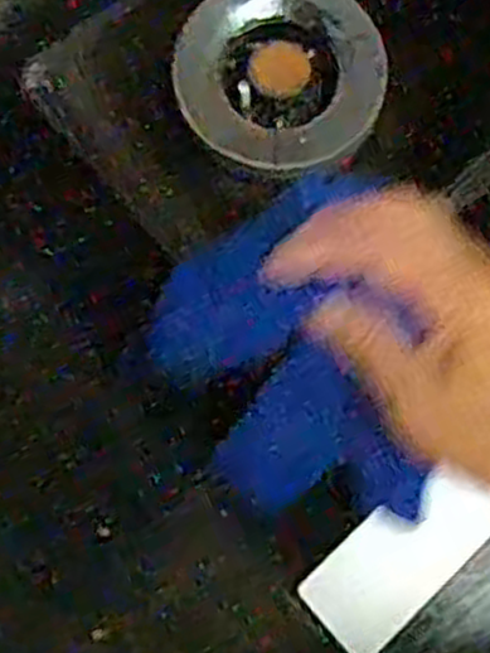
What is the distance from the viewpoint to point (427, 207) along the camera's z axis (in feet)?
1.15

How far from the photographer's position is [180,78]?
0.46m

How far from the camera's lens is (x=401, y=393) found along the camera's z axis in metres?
0.35

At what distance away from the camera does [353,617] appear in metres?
0.45

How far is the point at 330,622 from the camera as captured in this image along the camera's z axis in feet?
1.46

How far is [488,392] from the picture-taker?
1.125ft

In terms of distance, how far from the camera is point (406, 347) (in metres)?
0.35

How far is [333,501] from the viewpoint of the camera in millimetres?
444

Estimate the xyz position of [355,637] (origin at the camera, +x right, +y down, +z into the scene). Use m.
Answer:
(0.050, 0.136, 0.442)

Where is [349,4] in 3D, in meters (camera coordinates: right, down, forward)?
(0.052, -0.160, 0.464)

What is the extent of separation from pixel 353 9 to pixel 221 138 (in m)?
0.09

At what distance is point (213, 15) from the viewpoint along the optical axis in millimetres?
466

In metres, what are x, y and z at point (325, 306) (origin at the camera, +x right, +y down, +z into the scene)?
(0.030, -0.007, 0.352)

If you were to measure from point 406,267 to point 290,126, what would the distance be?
0.15 m

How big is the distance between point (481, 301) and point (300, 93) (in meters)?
0.17

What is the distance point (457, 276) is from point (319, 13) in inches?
7.44

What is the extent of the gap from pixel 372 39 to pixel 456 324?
7.38 inches
